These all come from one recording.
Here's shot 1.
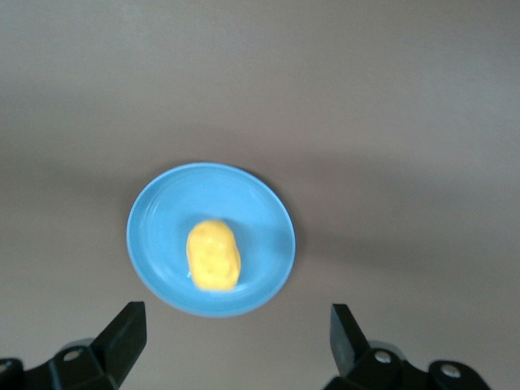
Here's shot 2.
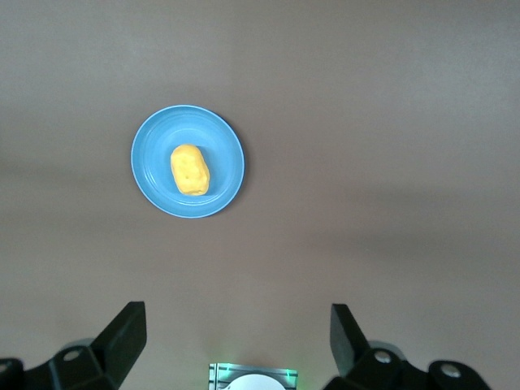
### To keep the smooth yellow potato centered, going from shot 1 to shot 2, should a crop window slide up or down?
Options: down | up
up

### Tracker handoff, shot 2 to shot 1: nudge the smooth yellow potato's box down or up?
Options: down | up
down

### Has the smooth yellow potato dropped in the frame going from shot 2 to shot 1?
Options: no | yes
yes

